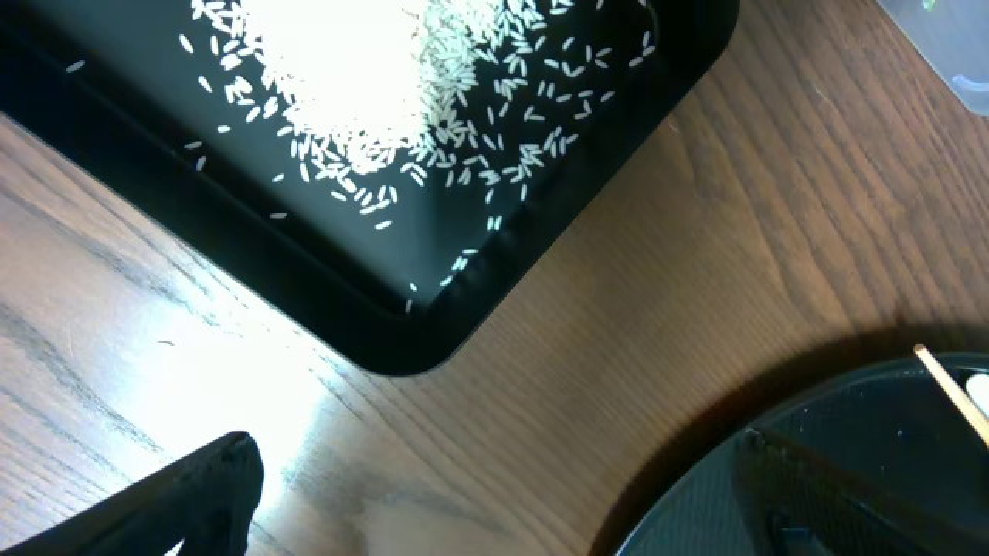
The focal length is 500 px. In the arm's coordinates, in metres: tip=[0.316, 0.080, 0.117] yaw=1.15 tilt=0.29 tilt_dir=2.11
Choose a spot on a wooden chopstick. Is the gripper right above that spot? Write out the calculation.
Wooden chopstick: at (960, 399)
Spot straight below the gripper: (450, 304)
Error right in the picture ≈ 0.269 m
Error up in the picture ≈ -0.063 m
Picture right, in the arm's axes = (cos(yaw), sin(yaw)) = (cos(1.15), sin(1.15)) = (0.408, 0.913)
Picture up, in the arm's axes = (-sin(yaw), cos(yaw)) = (-0.913, 0.408)
Move = error right × picture right + error up × picture up = 0.269 × (0.408, 0.913) + (-0.063) × (-0.913, 0.408) = (0.167, 0.220) m
Goal = tip + move = (0.316, 0.080) + (0.167, 0.220) = (0.483, 0.300) m
Distance to move = √(0.167² + 0.220²) = 0.276 m
Lined up (within 0.02 m)? 0.276 ≥ 0.02, so no
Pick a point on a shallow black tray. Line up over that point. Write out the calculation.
Shallow black tray: at (84, 108)
Spot straight below the gripper: (450, 304)
Error right in the picture ≈ -0.126 m
Error up in the picture ≈ 0.072 m
Picture right, in the arm's axes = (cos(yaw), sin(yaw)) = (cos(1.15), sin(1.15)) = (0.408, 0.913)
Picture up, in the arm's axes = (-sin(yaw), cos(yaw)) = (-0.913, 0.408)
Move = error right × picture right + error up × picture up = -0.126 × (0.408, 0.913) + 0.072 × (-0.913, 0.408) = (-0.117, -0.086) m
Goal = tip + move = (0.316, 0.080) + (-0.117, -0.086) = (0.199, -0.006) m
Distance to move = √((-0.117)² + (-0.086)²) = 0.145 m
Lined up before the move (within 0.02 m)? 0.145 ≥ 0.02, so no
